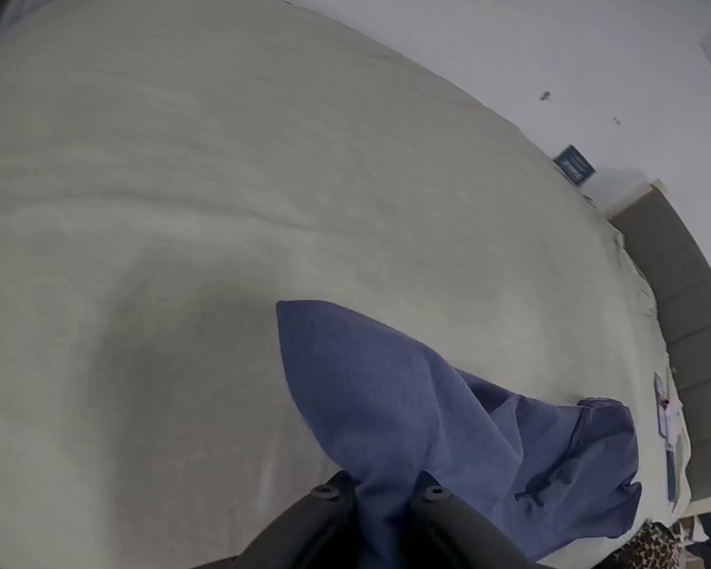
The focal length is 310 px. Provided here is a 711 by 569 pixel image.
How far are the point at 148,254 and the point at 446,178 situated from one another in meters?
0.345

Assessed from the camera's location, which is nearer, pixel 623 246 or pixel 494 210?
pixel 494 210

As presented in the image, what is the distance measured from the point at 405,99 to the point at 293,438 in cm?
53.8

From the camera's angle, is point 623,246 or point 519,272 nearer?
point 519,272

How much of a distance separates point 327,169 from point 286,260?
0.380 ft

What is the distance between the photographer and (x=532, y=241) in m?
0.426

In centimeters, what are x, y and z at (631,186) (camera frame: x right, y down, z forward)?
(116.1, -49.4, 95.5)

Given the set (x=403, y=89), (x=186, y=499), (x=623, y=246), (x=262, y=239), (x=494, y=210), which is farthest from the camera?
(x=623, y=246)

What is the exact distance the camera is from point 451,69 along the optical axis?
855 millimetres

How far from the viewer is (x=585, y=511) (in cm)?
19.8

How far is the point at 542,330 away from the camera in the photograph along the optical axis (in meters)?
0.325

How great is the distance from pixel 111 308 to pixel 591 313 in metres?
0.619

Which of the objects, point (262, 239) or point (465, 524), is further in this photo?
point (262, 239)

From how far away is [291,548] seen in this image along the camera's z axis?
54 mm

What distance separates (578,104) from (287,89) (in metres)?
1.070

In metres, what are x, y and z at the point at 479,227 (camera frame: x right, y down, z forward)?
(0.149, -0.073, 0.358)

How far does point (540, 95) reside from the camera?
83.8cm

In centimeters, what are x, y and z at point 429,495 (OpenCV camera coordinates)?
(2.1, 6.2, 7.6)

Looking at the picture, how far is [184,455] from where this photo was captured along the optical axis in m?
0.125

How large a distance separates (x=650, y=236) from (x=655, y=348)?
1.653 ft

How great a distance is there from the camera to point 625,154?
872 millimetres

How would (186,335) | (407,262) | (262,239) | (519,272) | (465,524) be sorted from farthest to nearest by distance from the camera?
(519,272)
(407,262)
(262,239)
(186,335)
(465,524)

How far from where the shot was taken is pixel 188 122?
0.239m
